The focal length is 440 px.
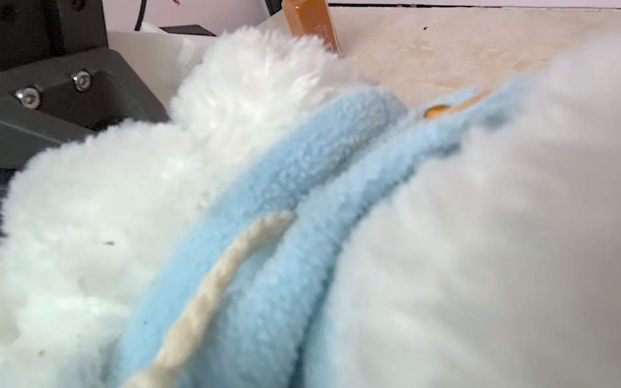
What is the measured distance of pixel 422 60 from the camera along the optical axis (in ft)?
1.58

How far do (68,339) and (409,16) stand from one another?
0.57m

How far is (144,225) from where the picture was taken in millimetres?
101

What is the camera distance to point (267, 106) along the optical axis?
107 mm

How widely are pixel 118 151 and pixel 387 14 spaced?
1.845 feet

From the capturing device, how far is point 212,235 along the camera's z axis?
0.09m

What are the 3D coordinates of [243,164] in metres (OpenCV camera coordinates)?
(-0.014, -0.006, 0.096)

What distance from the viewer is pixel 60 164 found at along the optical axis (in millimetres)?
121

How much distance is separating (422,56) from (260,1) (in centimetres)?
43.2

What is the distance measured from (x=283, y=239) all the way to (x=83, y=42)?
5.42 inches

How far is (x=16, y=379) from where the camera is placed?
93 millimetres

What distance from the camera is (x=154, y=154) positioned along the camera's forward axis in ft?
0.36

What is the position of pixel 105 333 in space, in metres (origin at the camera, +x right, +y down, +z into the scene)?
(-0.040, 0.026, 0.093)

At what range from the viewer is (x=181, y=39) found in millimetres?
229

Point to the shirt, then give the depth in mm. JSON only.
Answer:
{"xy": [262, 218], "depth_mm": 85}
